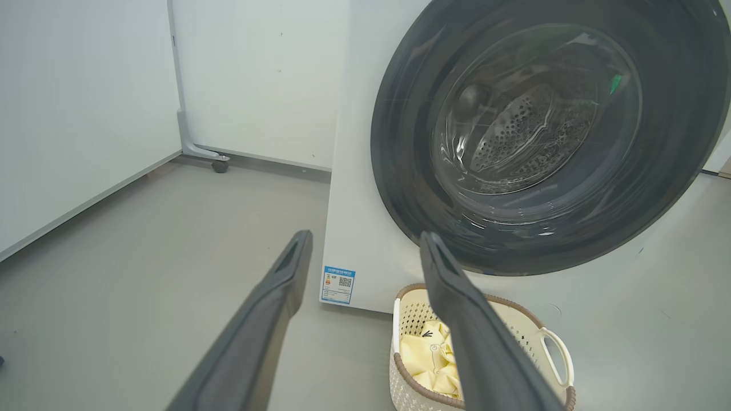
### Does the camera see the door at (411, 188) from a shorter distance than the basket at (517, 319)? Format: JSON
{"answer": true}

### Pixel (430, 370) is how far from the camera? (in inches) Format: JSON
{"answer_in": 20}

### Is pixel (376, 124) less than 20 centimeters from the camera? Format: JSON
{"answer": false}

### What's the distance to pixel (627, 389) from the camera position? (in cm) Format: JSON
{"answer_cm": 59}

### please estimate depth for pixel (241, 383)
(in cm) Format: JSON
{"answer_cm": 6}

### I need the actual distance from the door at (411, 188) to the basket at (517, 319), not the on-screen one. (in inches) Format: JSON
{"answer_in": 14}

